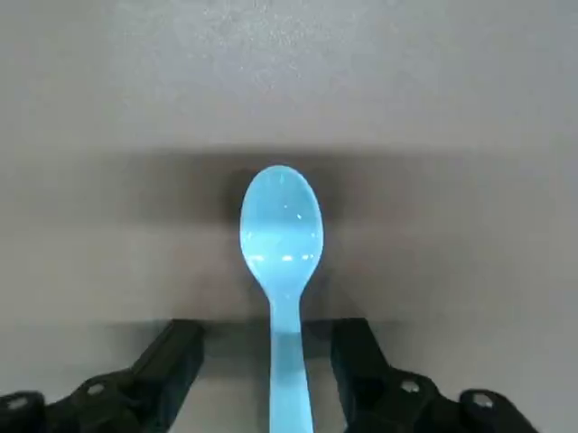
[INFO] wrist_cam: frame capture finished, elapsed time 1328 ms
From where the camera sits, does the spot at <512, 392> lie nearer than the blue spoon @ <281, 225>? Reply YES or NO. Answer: NO.
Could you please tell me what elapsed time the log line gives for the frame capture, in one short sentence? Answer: The elapsed time was 1328 ms.
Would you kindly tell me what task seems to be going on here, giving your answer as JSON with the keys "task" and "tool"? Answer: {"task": "positioning at or handling a light blue spoon", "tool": "two-fingered black gripper"}
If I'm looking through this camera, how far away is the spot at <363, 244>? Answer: 0.144 m.
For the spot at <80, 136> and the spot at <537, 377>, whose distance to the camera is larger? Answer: The spot at <537, 377>.
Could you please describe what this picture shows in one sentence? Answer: A light blue spoon stands out against a plain greyish surface, with the two black fingers of a gripper on either side of its handle.
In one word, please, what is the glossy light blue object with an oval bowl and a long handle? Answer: Spoon
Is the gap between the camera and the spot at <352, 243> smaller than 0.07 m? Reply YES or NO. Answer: NO.
